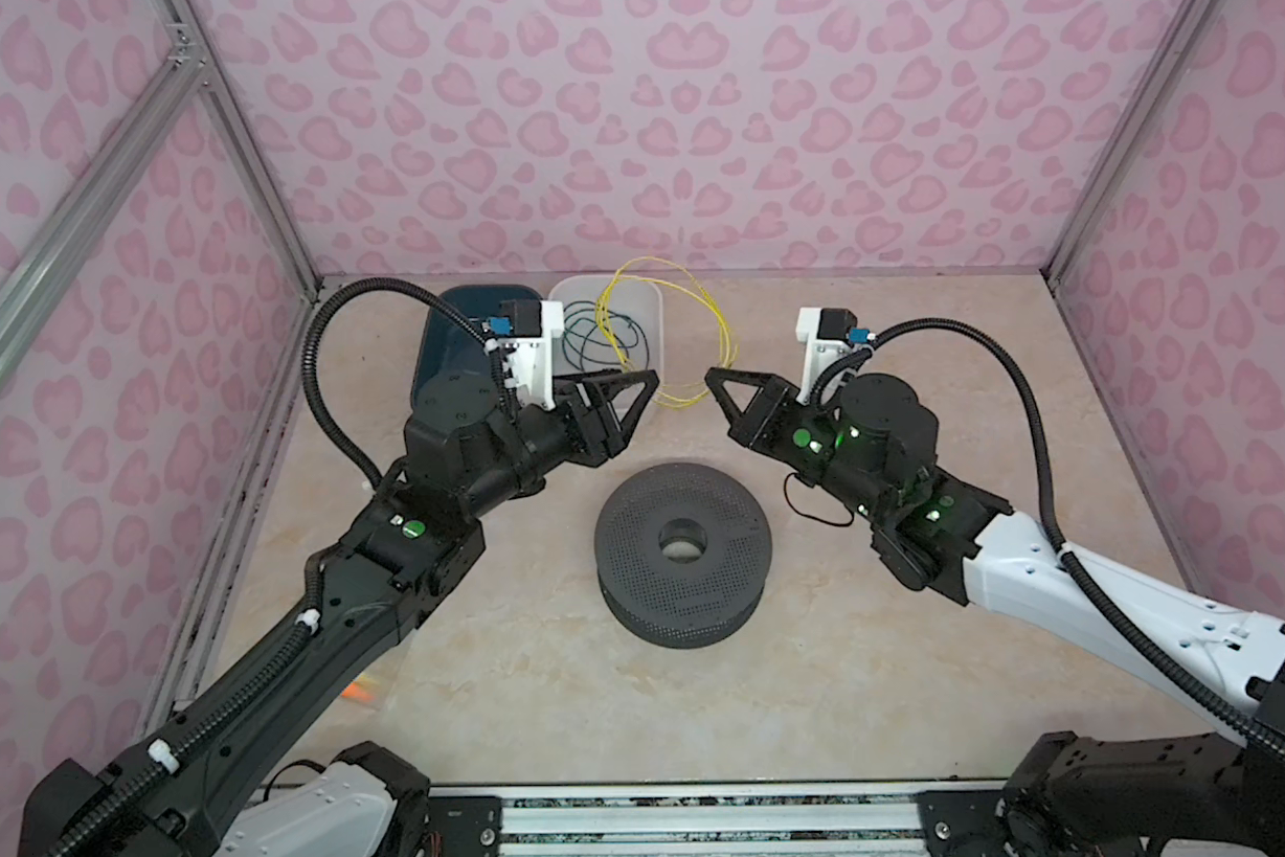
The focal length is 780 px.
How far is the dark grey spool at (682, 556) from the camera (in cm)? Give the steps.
Edges: (592, 556), (773, 556)
True size ≈ 20.1 cm
Size in the image = 773 - 592 = 181 px
Depth = focal length · true size / size in the image = 780 · 20.1 / 181 = 86.6 cm
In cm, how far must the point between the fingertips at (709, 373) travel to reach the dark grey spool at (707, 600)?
25.6
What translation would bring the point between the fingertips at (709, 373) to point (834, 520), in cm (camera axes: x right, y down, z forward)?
10.3, 12.7, -7.0
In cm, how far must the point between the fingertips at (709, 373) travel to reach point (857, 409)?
20.1
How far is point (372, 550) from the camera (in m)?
0.542
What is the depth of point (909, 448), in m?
0.557
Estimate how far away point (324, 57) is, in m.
0.980
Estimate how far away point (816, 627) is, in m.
0.885
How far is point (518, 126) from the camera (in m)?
1.064
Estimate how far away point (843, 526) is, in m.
0.685
